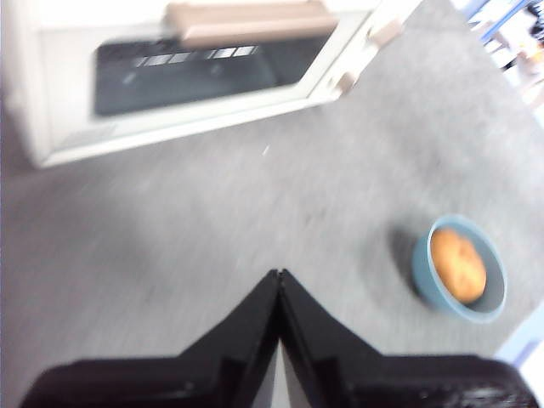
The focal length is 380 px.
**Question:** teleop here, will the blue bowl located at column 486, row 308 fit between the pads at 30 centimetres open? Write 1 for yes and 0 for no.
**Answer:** 1

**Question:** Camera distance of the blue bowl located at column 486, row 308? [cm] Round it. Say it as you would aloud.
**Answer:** forty-six centimetres

